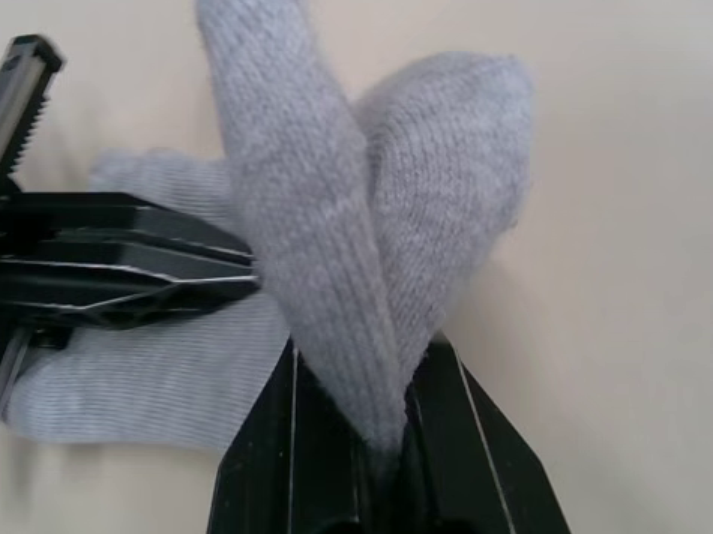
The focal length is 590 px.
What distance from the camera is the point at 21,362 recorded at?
0.491ft

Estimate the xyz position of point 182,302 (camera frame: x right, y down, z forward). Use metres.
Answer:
(-0.040, 0.008, 0.132)

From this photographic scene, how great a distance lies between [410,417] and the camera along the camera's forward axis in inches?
2.50

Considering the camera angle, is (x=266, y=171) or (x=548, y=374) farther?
(x=548, y=374)

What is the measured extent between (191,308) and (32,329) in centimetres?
4.9

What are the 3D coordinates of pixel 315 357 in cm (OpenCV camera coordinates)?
(-0.4, 1.0, 6.4)

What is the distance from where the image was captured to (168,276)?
0.13 m

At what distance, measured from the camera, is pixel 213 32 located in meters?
0.07

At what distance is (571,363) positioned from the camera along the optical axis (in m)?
0.12

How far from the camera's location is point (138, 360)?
138 millimetres

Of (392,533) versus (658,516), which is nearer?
(392,533)

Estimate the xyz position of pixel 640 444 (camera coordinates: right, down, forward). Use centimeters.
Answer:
(5.0, 3.1, 10.6)

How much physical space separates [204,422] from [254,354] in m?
0.02

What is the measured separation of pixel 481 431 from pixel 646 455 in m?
0.06

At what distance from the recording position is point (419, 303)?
2.71 inches

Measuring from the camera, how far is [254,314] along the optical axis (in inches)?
5.14

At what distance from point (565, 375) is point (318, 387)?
0.07 meters

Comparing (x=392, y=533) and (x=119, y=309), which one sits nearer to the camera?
(x=392, y=533)

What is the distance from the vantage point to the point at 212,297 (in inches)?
5.23

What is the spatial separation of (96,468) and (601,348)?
0.14 metres

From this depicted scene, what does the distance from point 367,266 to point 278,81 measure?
0.071 ft
